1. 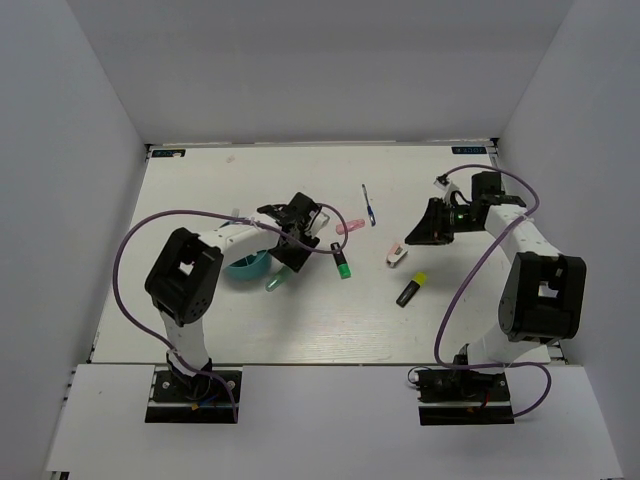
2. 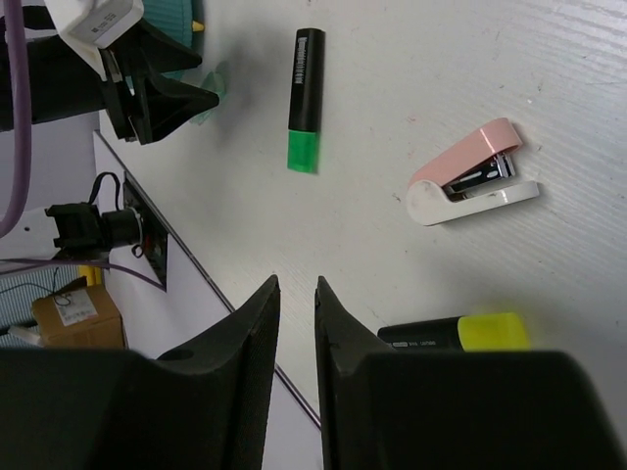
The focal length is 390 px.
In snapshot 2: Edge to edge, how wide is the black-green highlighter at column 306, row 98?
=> The black-green highlighter at column 306, row 98: about 1.0 inches.
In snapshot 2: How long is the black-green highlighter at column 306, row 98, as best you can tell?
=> 4.1 inches end to end.
